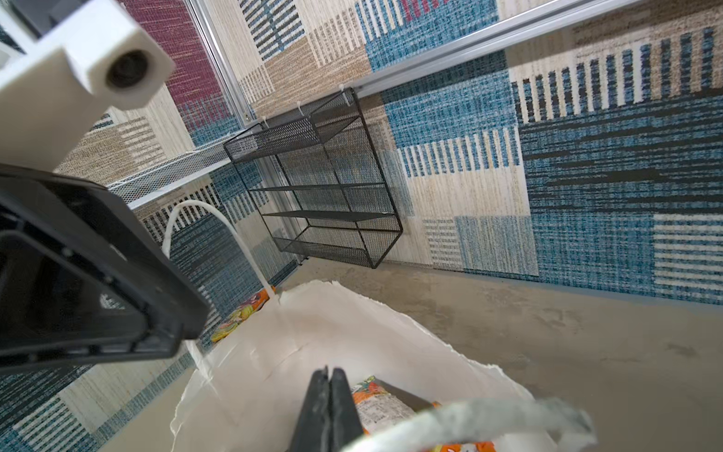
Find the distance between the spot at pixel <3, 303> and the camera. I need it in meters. 0.097
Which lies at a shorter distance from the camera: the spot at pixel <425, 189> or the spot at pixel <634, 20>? spot at pixel <634, 20>
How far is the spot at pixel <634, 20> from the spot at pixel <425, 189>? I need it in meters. 0.353
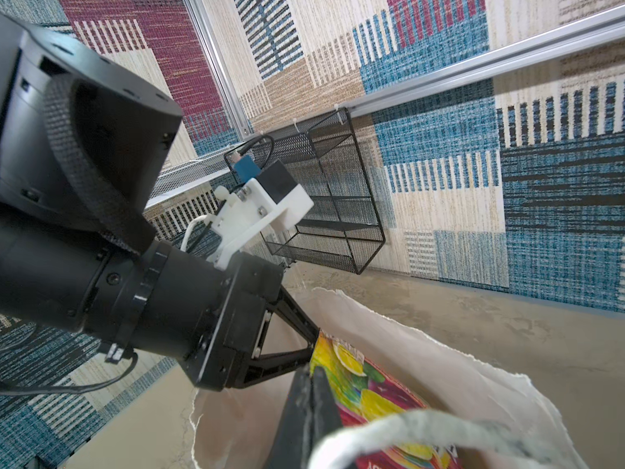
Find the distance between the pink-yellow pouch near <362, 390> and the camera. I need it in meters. 0.193
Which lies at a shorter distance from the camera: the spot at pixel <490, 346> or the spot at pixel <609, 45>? spot at pixel <609, 45>
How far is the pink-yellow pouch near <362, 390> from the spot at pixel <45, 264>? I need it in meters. 0.190
